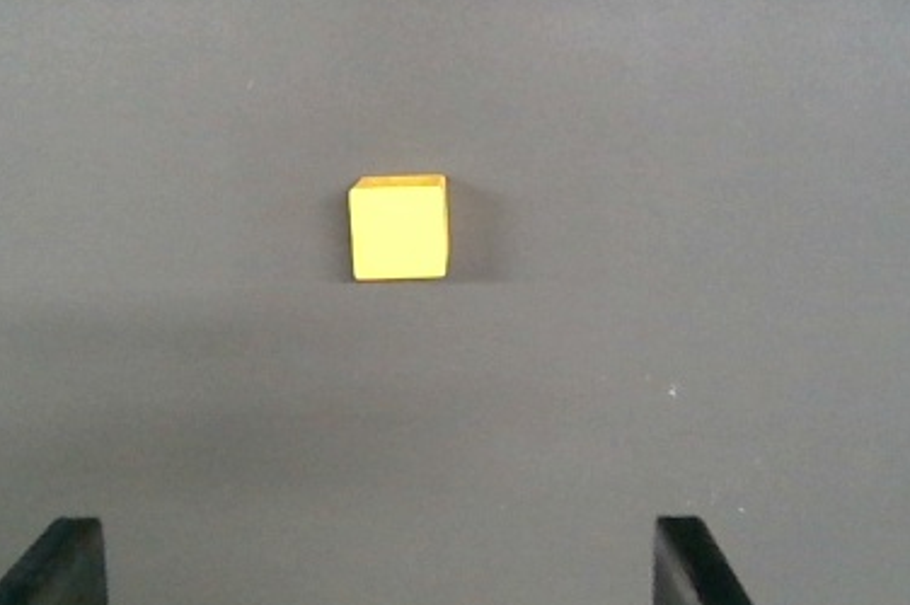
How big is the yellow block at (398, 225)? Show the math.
Real size ≈ 5.5 cm
Edges: (397, 178), (401, 280)
Size in the image = √((401 - 397)² + (280 - 178)²) = 102 px
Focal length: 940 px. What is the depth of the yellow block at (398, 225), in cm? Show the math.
Distance from the camera = focal length × real size / size in the image = 940 × 5.5 / 102 = 50.7 cm
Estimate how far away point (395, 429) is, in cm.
57.2
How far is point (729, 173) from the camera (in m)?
0.539
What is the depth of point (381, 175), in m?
0.549
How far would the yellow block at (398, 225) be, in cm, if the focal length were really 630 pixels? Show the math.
Distance from the camera = focal length × real size / size in the image = 630 × 5.5 / 102 = 34.0 cm
